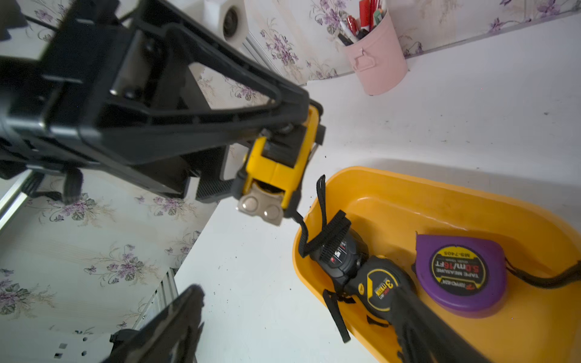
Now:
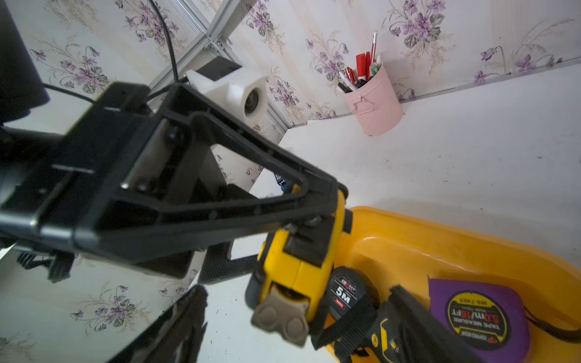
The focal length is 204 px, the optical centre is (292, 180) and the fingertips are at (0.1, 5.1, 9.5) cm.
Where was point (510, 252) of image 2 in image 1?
[499, 206]
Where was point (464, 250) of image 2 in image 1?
[454, 207]
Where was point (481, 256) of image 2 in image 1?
[470, 212]
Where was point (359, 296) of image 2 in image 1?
[349, 251]
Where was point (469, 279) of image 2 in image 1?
[456, 234]
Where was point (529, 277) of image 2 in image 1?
[515, 231]
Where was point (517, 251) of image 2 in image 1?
[506, 205]
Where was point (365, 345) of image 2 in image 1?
[352, 293]
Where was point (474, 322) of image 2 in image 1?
[456, 271]
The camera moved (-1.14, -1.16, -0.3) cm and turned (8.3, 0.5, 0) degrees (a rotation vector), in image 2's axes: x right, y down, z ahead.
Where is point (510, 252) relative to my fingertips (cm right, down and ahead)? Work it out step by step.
In image 1: (499, 206)
Lens distortion: small, but non-square pixels can throw off triangulation
Depth by eye ≈ 17.9 cm
Right of the camera ≈ 19.2 cm
Down from the camera ≈ 5.9 cm
Offset = (right, down, depth) − fingertips = (19.2, 5.9, 17.9) − (0.1, 5.1, 9.5) = (19.1, 0.8, 8.4) cm
Between the fingers? no
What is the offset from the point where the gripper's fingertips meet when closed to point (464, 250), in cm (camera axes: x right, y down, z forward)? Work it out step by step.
In image 1: (454, 207)
Lens distortion: small, but non-square pixels can throw off triangulation
Depth by eye ≈ 21.8 cm
Right of the camera ≈ 18.4 cm
Down from the camera ≈ 7.0 cm
Offset = (right, down, depth) − fingertips = (18.4, 7.0, 21.8) − (0.1, 5.1, 9.5) = (18.3, 1.9, 12.3) cm
Between the fingers? no
